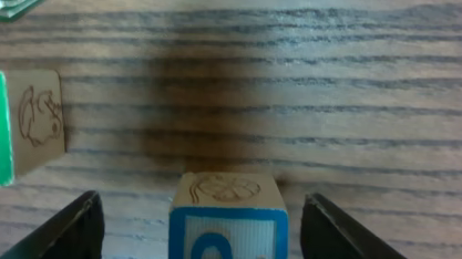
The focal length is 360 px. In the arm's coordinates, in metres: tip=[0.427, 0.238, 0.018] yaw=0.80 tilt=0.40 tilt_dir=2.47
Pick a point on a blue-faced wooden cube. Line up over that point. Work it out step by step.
Blue-faced wooden cube: pixel (229, 214)
Where the gripper would land: (199, 212)
Gap right in the picture ≈ 0.007 m
Gap up in the picture ≈ 0.003 m
Picture right, in the arm's axes = (cos(yaw), sin(yaw)) = (cos(0.80), sin(0.80)) = (0.697, 0.717)
Picture up, in the arm's axes = (-sin(yaw), cos(yaw)) = (-0.717, 0.697)
Move = gap right × picture right + gap up × picture up = 0.007 × (0.697, 0.717) + 0.003 × (-0.717, 0.697) = (0.003, 0.007) m
Target = tip + move = (0.427, 0.238) + (0.003, 0.007) = (0.430, 0.245) m
Distance to move = √(0.003² + 0.007²) = 0.008 m
Lined up before moving (within 0.02 m)? 0.008 < 0.02, so yes
